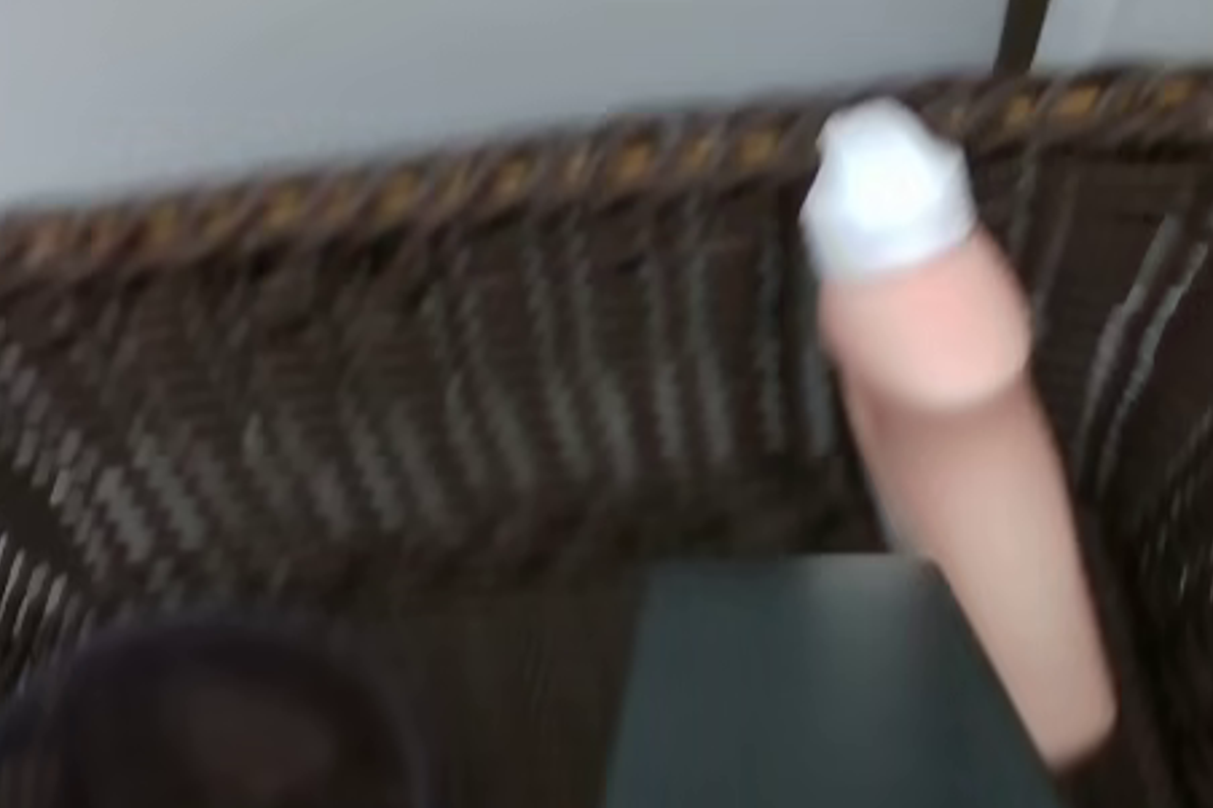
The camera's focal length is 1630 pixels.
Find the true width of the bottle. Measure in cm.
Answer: 3.5 centimeters.
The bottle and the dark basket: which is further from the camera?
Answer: The dark basket.
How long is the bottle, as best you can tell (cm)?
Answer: 13.4 centimeters.
